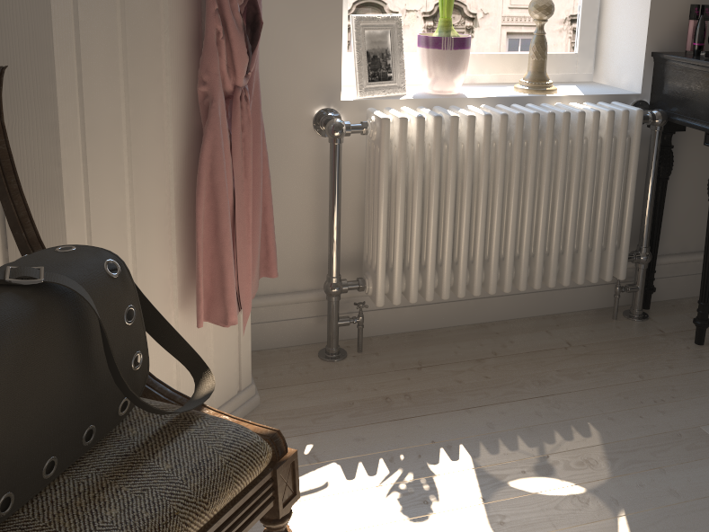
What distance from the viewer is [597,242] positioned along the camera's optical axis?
2.28 m

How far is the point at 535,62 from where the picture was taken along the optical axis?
2278mm

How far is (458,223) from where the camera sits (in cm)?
218

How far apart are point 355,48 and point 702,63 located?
3.15 feet

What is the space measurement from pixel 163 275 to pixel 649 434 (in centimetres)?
117

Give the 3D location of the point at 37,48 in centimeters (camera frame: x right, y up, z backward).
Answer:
(-51, 34, -125)

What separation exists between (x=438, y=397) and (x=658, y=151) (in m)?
0.99

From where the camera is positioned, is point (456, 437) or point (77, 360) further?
point (456, 437)

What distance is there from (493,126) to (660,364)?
2.66 feet

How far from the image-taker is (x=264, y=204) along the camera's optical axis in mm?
1856

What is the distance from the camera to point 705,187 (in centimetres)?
253

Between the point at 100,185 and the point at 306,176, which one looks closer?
the point at 100,185

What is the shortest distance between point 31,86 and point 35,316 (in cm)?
57

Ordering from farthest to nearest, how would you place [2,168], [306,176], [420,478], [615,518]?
1. [306,176]
2. [420,478]
3. [615,518]
4. [2,168]

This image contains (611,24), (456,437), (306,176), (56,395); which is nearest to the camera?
(56,395)

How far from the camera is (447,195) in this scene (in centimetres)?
210

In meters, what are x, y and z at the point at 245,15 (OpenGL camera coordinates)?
(-0.23, 0.53, -1.64)

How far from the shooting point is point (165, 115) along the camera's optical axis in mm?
1529

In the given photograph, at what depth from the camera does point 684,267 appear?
2.61m

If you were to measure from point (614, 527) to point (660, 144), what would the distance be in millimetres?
1232

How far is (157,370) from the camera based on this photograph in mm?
1668

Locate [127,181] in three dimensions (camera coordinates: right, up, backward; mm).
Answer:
(-419, 158, -1480)

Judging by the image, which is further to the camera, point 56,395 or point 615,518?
point 615,518
